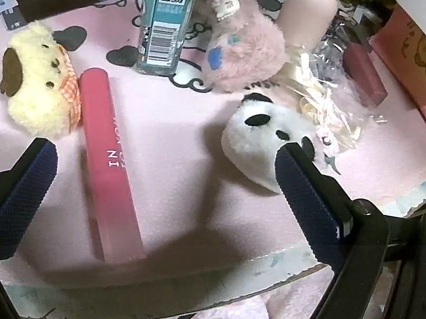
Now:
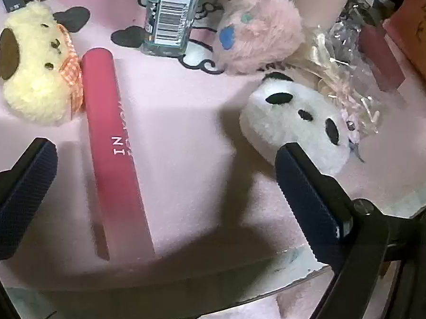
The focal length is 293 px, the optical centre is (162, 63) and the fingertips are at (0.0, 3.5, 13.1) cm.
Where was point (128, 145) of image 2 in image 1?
[122, 158]
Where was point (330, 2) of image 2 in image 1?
[315, 23]
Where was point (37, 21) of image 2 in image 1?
[39, 42]
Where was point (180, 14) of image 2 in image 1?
[171, 38]
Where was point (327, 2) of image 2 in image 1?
[311, 23]
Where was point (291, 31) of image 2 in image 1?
[274, 53]
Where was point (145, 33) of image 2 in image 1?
[138, 53]
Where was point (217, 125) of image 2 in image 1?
[203, 141]
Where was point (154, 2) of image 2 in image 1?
[147, 26]
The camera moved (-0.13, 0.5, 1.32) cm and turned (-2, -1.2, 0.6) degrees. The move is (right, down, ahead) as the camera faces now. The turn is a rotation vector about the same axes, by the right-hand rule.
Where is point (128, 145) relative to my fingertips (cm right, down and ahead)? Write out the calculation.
Match in image 1: (122, 158)
Lens distortion: small
Without the rotation = (122, 158) rotated by (2, 1.2, -0.6) degrees = (130, 147)
Disparity in x = 130 - 128 = 2 px, too small to triangulate
Depth ≈ 11.7 cm
Right of the camera = (x - centre x) * depth / focal length = (128 - 162) * 11.7 / 293 = -1.4 cm
Down from the camera = (y - centre y) * depth / focal length = (145 - 63) * 11.7 / 293 = 3.3 cm
From the fingertips = (right, down, depth) - fingertips = (-1.4, 3.3, 11.7) - (0.0, 3.5, 13.1) = (-1.4, -0.2, -1.4) cm
Would closing now pinch that exact spot? yes
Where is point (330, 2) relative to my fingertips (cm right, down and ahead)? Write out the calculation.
Match in image 1: (315, 23)
Lens distortion: too large to triangulate
Depth ≈ 17.3 cm
Right of the camera ≈ 11.5 cm
Down from the camera ≈ -4.2 cm
From the fingertips = (right, down, depth) - fingertips = (11.5, -4.2, 17.3) - (0.0, 3.5, 13.1) = (11.5, -7.7, 4.2) cm
Would closing now pinch that exact spot? no
